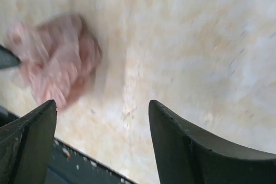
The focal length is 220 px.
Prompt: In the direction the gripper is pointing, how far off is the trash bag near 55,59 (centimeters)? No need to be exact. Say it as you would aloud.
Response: Twelve centimetres.

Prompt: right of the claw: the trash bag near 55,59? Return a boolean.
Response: False

